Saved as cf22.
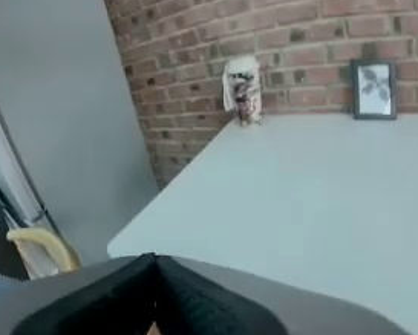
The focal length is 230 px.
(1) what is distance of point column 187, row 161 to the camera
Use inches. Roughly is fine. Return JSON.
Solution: {"result_in": 37}
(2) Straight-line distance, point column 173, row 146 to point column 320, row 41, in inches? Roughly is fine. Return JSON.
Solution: {"result_in": 25}
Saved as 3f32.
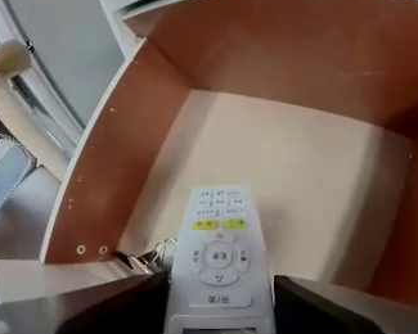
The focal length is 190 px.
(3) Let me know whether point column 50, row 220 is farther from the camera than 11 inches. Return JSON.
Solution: {"result": false}
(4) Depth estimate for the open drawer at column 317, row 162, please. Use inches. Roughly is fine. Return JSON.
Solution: {"result_in": 6}
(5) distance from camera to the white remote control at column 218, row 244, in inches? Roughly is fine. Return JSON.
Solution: {"result_in": 4}
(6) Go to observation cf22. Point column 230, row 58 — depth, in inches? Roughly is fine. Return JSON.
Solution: {"result_in": 26}
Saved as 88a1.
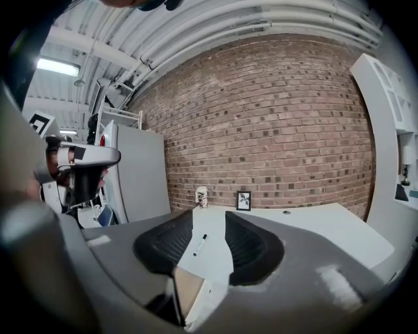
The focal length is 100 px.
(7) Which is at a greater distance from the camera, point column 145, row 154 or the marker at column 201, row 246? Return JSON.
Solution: {"result": "point column 145, row 154"}
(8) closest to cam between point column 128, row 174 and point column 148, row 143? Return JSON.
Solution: {"result": "point column 128, row 174"}
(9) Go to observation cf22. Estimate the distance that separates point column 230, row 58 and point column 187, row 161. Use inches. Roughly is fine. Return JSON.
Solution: {"result_in": 17}
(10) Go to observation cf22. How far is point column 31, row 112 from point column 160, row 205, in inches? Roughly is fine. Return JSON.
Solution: {"result_in": 17}
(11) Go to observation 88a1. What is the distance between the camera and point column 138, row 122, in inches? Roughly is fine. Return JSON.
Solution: {"result_in": 46}
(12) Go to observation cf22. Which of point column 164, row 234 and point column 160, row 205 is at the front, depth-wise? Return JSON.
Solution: {"result": "point column 164, row 234"}
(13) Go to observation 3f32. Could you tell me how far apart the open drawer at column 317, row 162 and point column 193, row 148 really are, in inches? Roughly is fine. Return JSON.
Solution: {"result_in": 5}
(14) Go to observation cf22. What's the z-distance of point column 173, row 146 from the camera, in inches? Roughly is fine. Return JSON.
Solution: {"result_in": 37}
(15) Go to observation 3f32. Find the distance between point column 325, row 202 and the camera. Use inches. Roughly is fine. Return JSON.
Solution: {"result_in": 6}
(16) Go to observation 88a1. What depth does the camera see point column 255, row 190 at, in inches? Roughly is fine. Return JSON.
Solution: {"result_in": 27}
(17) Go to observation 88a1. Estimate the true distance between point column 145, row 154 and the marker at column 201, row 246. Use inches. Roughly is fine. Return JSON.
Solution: {"result_in": 32}
